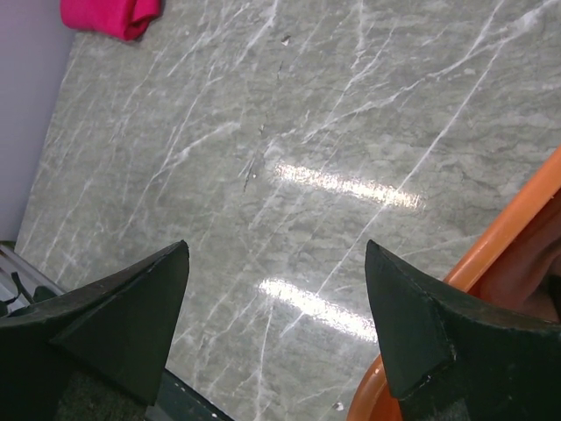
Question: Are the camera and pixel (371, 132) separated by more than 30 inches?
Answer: Nope.

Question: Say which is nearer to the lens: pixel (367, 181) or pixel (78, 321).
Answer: Pixel (78, 321).

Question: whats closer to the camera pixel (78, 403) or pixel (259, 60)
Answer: Pixel (78, 403).

